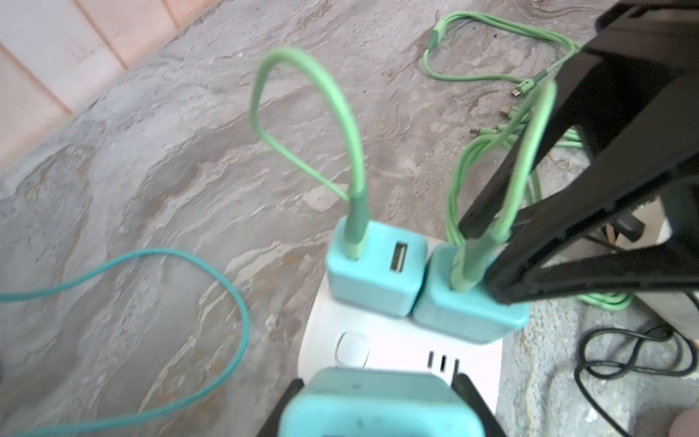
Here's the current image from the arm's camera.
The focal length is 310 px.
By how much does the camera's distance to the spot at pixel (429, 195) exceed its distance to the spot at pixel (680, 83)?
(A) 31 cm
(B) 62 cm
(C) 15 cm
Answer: C
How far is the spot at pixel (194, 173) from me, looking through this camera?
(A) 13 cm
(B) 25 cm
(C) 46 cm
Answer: B
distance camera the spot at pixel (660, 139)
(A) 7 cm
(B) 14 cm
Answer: A
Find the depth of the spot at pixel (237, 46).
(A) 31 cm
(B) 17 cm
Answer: A
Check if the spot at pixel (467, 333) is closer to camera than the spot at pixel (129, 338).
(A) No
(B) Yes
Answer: B
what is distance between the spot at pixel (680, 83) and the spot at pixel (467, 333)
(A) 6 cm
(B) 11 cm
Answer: B
